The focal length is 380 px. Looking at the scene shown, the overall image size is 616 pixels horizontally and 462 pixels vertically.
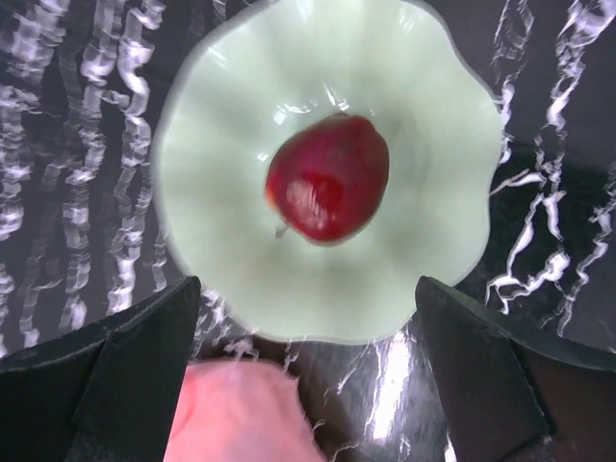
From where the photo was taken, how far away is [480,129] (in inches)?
8.47

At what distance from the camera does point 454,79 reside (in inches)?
8.52

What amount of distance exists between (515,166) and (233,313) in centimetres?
22.5

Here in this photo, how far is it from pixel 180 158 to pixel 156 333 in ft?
0.643

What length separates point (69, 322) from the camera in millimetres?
385

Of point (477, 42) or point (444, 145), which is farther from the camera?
point (477, 42)

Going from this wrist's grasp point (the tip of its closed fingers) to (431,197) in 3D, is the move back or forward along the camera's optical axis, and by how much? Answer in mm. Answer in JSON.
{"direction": "forward", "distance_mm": 98}

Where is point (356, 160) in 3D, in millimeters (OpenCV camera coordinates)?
(28, -48, 240)

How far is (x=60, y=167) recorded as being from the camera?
37.2 cm

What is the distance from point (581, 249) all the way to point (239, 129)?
260mm

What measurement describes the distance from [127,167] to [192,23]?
0.141 meters

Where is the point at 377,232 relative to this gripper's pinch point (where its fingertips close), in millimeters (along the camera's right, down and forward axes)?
(51, -21, 131)

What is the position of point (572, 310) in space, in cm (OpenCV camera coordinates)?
(18.4, 5.3, 26.4)

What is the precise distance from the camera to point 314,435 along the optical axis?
32.4 centimetres

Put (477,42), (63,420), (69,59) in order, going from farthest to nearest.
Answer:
(69,59), (477,42), (63,420)

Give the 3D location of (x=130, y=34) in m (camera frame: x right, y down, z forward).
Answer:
(-0.165, -0.182, 0.338)

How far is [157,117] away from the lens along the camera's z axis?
1.109ft

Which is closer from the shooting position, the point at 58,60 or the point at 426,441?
the point at 426,441

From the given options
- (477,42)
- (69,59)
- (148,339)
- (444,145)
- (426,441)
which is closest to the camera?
(148,339)

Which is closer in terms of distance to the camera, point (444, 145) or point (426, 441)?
point (444, 145)

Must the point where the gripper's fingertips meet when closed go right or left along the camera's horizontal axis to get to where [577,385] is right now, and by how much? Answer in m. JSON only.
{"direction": "right", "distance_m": 0.044}

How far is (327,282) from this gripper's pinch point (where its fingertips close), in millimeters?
131

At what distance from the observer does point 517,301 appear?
273 mm

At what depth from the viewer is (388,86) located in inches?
9.90

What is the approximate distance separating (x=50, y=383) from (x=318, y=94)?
0.258m

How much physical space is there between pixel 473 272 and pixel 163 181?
0.777ft

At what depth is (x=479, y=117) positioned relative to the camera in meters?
0.214
